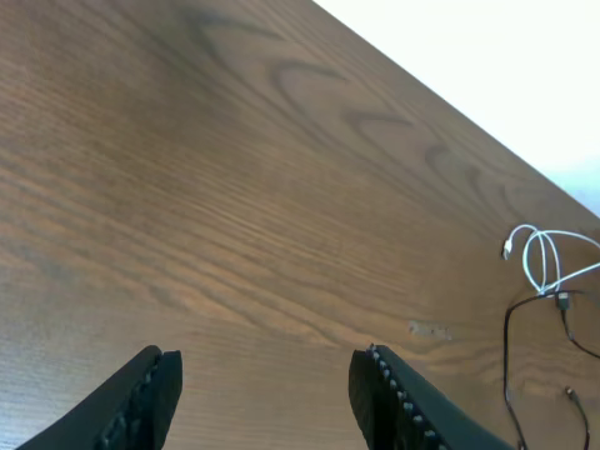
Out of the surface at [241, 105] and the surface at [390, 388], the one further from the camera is the surface at [241, 105].
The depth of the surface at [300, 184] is 41.5 centimeters.
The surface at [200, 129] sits 35.5 centimeters from the camera.
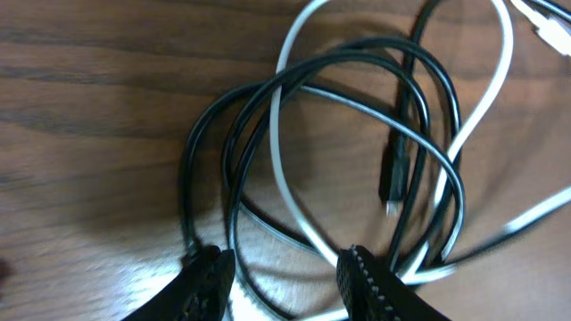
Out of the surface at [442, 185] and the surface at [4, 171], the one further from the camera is the surface at [442, 185].
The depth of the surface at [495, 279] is 16.3 centimeters.
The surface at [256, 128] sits 11.2 centimeters from the camera.
